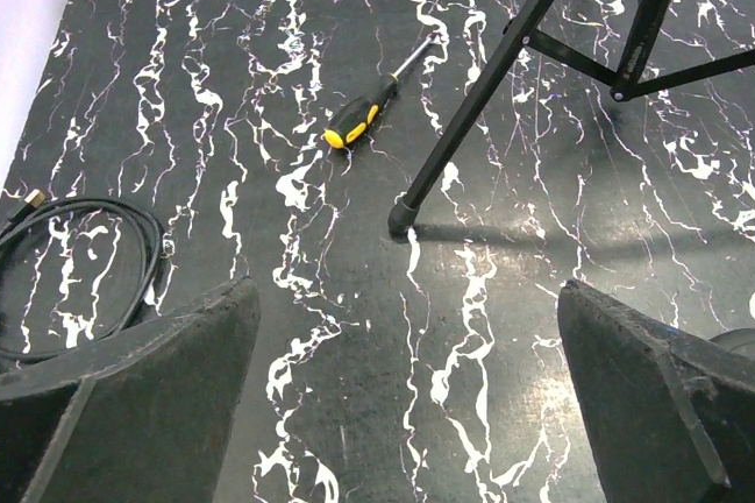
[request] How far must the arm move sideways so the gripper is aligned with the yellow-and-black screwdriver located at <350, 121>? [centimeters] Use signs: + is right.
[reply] -5.0
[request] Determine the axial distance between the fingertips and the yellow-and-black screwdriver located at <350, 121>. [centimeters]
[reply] 24.2
